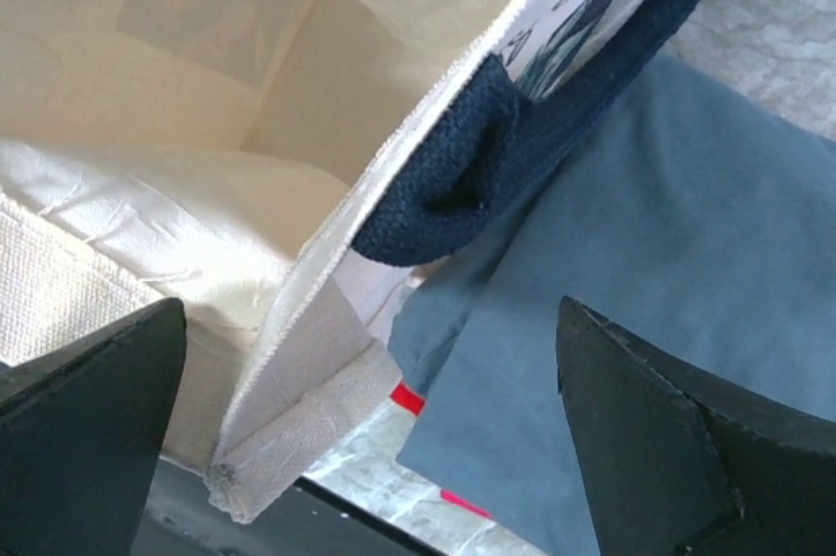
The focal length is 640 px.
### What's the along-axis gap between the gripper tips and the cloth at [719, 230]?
Estimated 97 mm.

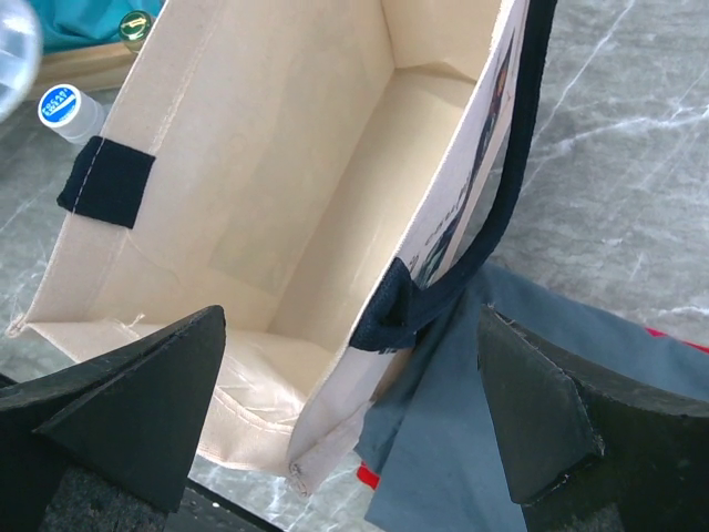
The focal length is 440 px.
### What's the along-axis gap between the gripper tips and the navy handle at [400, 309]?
Estimated 15 mm.

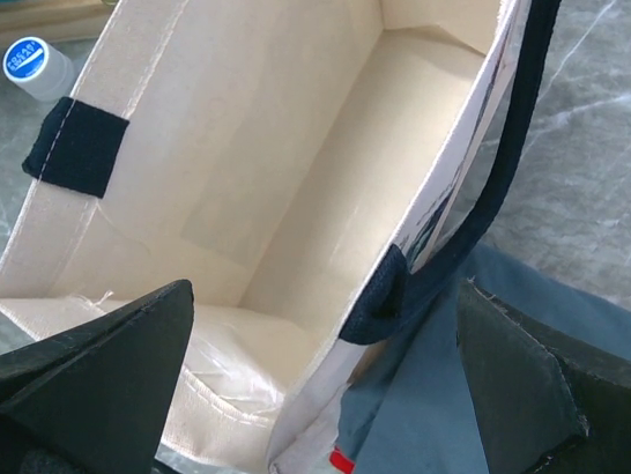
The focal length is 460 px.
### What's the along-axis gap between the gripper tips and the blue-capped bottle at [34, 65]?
Estimated 157 mm.

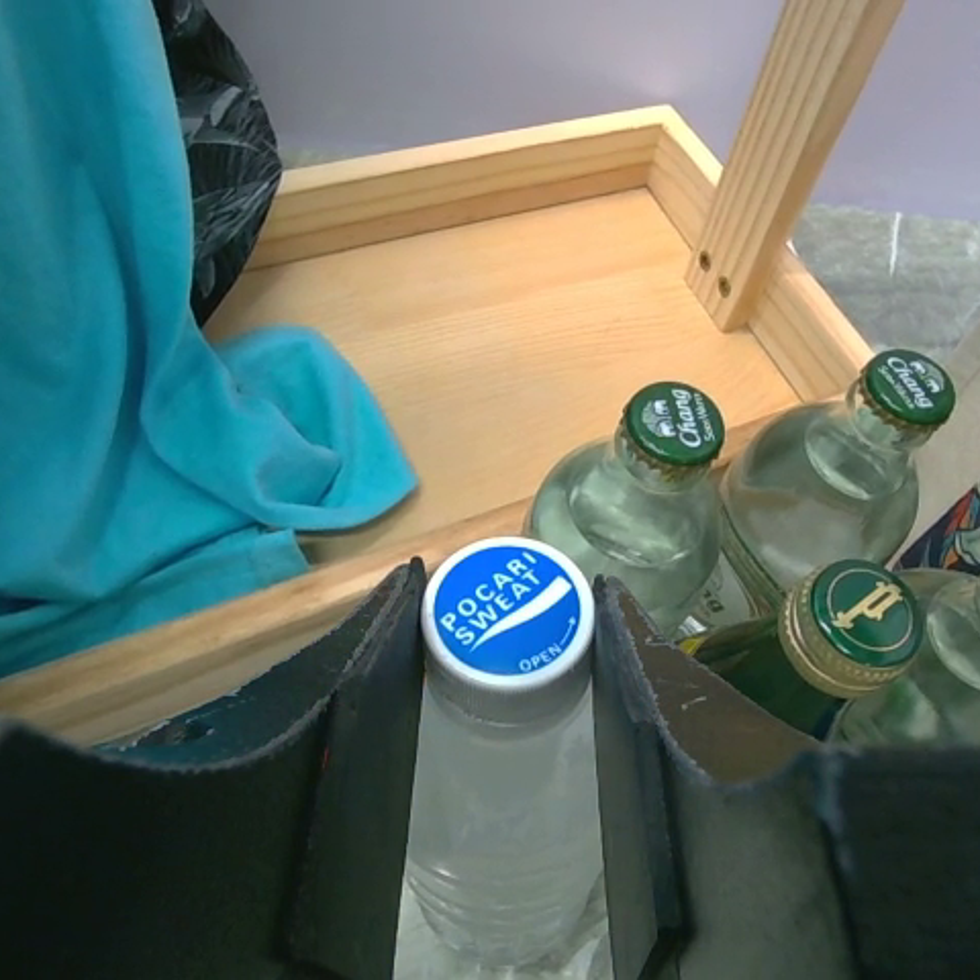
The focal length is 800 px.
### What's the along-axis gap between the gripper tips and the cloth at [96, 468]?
Estimated 116 mm.

